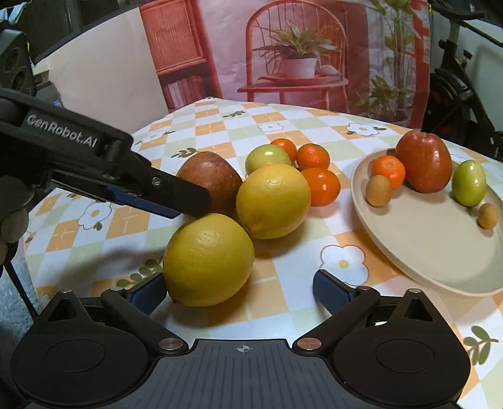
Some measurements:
Input: What width must the gripper clear to close on the large lemon at (210, 254)?
Output: Approximately 5.3 centimetres.
Input: how far away is the darker apple at (425, 156) from the camera in this shot
Output: Approximately 16.7 centimetres.
Input: Tell me how far it is between the darker apple at (425, 156) and the pale round plate at (432, 238).
Output: Approximately 7.8 centimetres.
